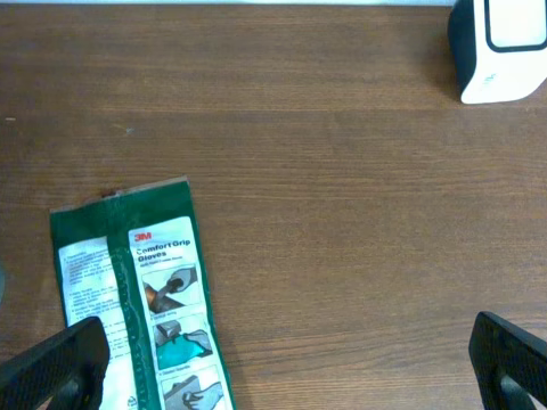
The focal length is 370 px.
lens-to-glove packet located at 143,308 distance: 34.7cm
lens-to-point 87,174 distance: 39.7cm
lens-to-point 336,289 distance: 36.7cm
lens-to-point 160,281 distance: 35.3cm
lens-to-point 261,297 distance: 36.5cm
